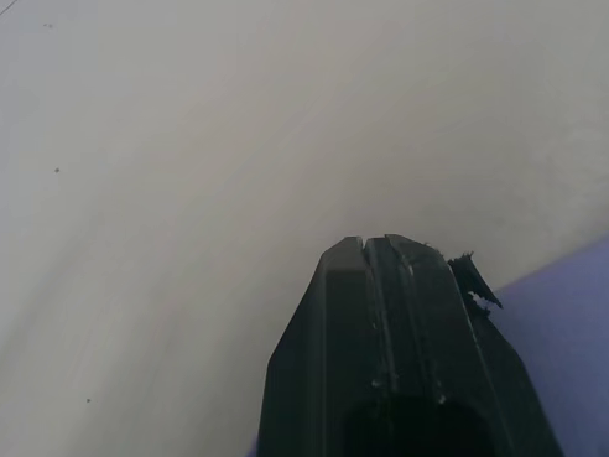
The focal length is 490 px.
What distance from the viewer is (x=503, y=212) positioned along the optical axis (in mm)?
108

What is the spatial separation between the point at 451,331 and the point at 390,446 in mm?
16

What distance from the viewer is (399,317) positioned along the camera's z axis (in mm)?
63

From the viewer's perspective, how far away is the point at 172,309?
0.12 meters

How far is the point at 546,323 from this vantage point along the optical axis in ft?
0.28

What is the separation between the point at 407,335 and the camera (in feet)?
0.20

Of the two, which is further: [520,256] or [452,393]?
[520,256]

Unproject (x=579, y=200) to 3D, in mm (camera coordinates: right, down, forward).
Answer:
(61, -6, 104)

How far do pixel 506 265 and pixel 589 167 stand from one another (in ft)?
0.12

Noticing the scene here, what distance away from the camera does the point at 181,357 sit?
11.7 centimetres

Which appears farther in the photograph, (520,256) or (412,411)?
(520,256)

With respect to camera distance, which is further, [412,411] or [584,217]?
[584,217]

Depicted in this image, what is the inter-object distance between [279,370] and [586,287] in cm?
6.1

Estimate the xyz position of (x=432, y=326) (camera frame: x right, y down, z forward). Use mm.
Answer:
(16, 13, 62)

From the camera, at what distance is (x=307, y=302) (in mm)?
72

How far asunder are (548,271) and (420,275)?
40 mm

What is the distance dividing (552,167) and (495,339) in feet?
0.21

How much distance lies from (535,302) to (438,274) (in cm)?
3.2

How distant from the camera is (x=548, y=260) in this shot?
0.311ft

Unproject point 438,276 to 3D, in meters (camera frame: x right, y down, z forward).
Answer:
(0.019, 0.007, 0.070)

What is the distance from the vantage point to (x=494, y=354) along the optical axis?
62mm
